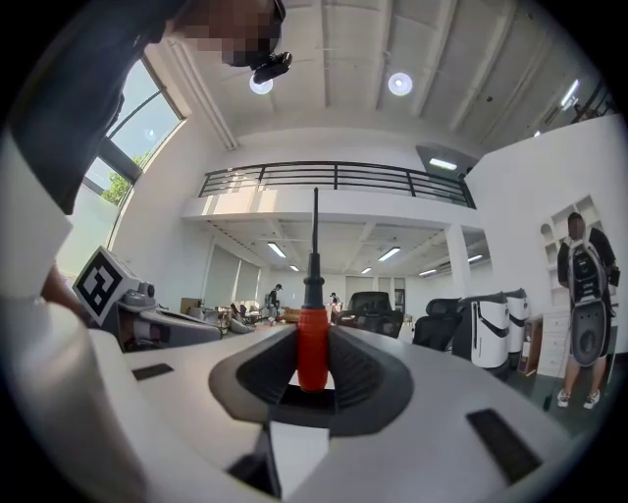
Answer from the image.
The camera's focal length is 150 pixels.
For the surface at (292, 305) versus the red handle at (311, 346), closer to the camera is the red handle at (311, 346).
The surface at (236, 301) lies at roughly 16.1 ft from the camera.
The surface at (266, 215) is at a depth of 8.1 ft.
The surface at (325, 236) sits 11.8 ft from the camera.
The surface at (334, 125) sits 10.1 ft from the camera.
Taking depth into account, the surface at (292, 305) and the red handle at (311, 346) are 22.1 ft apart.
